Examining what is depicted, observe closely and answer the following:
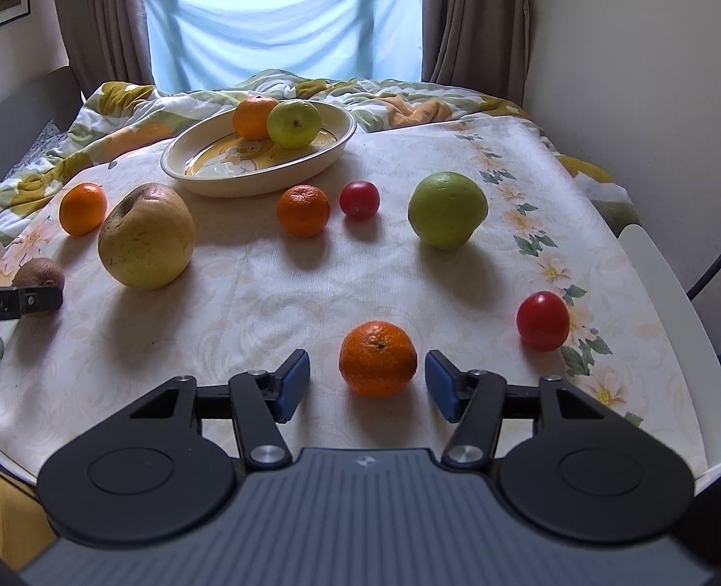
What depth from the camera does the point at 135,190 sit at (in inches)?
7.07

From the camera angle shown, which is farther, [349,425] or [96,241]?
[96,241]

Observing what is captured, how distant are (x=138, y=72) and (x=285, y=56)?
71.6cm

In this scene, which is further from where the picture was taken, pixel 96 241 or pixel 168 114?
pixel 168 114

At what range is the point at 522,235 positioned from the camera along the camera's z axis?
237mm

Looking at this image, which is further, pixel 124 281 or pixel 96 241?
pixel 96 241

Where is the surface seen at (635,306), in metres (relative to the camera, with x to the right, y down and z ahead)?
(0.186, 0.020, 0.175)

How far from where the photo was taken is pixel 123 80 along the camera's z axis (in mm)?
1053

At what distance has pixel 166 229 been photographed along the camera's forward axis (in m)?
0.174

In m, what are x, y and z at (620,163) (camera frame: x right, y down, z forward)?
(0.680, -0.301, 0.664)

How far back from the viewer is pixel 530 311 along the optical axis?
0.163 meters

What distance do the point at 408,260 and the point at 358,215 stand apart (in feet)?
0.168

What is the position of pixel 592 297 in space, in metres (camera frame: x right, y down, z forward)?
(0.154, 0.014, 0.189)

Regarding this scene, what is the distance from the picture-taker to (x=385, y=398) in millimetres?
153

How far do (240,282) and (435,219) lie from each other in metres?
0.128

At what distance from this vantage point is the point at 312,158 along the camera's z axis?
24.7 centimetres

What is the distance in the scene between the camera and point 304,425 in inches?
5.65

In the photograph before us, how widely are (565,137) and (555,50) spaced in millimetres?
332

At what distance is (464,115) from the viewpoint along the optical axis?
0.880 metres

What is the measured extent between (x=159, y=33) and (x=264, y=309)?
1.735m

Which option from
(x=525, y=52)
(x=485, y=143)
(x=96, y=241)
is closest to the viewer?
(x=96, y=241)

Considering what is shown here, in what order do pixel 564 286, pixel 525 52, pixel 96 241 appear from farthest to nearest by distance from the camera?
pixel 525 52 → pixel 96 241 → pixel 564 286

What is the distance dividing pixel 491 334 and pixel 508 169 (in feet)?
0.677
